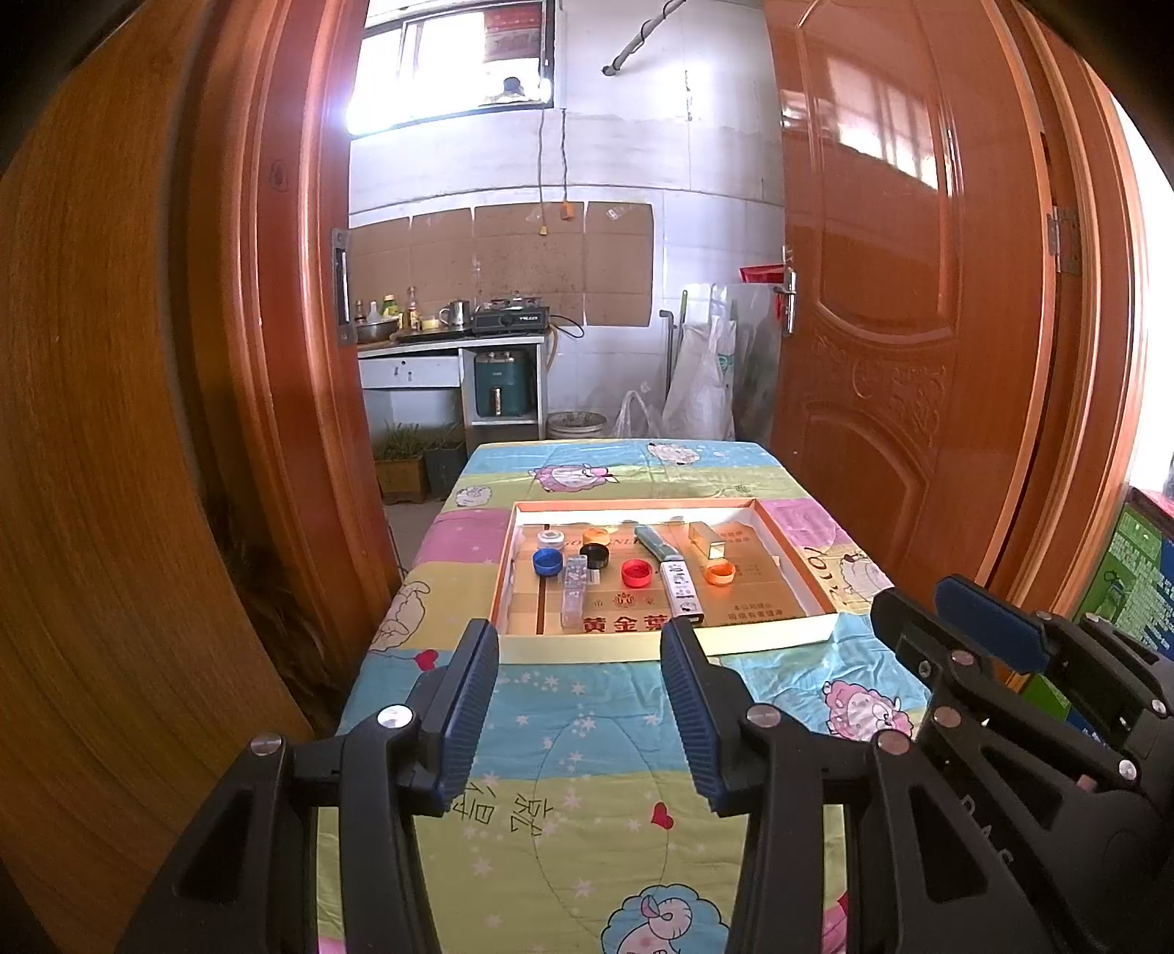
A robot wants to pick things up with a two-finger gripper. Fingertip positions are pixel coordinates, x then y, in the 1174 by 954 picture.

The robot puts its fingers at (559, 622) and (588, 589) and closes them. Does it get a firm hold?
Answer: No

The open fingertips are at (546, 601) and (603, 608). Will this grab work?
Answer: Yes

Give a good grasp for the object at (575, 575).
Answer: [[554, 597], [596, 599]]

